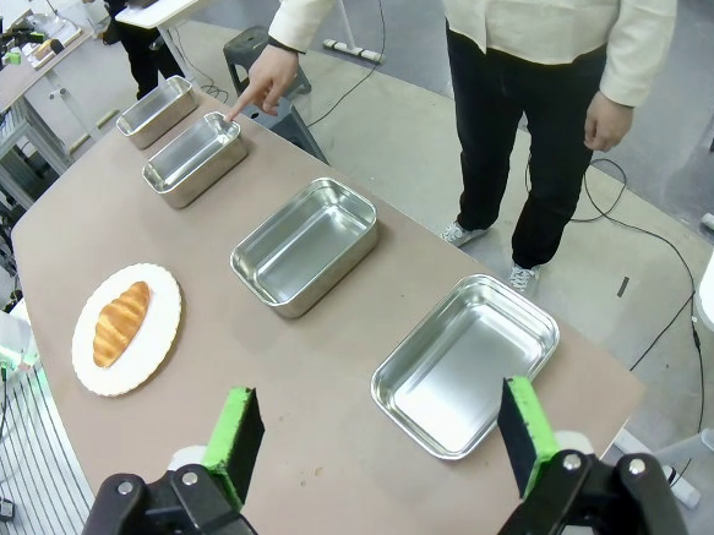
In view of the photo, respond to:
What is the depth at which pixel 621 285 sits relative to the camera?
1331 mm

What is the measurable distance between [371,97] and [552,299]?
1.45 metres

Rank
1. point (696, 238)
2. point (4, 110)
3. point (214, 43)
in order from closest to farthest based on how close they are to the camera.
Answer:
point (696, 238) → point (4, 110) → point (214, 43)

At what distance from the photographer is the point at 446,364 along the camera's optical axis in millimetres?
484

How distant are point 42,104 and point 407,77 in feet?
8.00

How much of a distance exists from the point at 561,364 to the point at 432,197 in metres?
1.39

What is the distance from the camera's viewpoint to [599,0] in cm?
50.9

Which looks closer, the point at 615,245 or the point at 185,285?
the point at 185,285

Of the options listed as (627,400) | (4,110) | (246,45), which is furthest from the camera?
(246,45)

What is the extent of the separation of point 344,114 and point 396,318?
1899mm

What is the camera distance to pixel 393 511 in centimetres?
40.8

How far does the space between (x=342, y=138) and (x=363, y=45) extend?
34.35 inches

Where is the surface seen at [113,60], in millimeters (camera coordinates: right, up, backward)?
(-1954, 1666, -2909)

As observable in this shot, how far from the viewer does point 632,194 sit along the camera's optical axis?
149.7 cm

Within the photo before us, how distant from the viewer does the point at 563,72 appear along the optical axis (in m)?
0.69

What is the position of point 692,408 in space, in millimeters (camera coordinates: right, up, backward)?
(1040, -433, -1041)

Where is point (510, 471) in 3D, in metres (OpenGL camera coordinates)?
(0.157, -0.209, -0.401)

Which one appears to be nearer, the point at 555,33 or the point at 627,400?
the point at 627,400

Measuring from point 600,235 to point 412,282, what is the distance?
1226 mm

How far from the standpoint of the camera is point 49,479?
25.73 inches

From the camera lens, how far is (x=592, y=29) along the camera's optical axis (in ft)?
1.87

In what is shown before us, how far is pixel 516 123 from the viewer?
3.280 ft
